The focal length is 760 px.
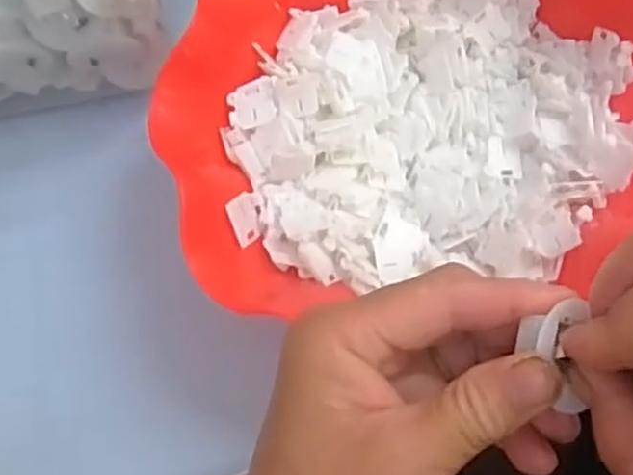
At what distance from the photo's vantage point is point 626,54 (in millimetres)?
318

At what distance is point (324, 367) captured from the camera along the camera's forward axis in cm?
22.3

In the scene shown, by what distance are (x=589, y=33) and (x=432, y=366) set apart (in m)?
0.186

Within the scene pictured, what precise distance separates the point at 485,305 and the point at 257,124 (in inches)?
6.24

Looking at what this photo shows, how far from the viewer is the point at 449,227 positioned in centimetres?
33.9

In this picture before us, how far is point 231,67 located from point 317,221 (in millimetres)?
89

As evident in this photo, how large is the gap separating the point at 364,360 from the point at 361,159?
0.439 ft

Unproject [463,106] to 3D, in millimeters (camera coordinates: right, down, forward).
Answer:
(70, -62, 343)

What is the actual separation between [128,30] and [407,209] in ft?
0.499

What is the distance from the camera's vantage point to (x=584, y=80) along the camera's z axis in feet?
1.097

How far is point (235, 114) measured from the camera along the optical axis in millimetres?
343

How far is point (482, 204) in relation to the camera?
33.4cm

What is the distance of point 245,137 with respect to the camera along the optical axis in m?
0.344

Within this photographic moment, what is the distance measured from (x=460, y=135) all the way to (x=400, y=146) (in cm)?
2.9

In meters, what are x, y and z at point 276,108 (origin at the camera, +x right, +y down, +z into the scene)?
(-0.017, -0.059, 0.343)

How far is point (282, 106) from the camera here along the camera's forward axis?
0.342 meters

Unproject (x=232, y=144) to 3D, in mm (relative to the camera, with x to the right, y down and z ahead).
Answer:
(-35, -43, 342)

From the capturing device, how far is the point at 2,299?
38.0 centimetres
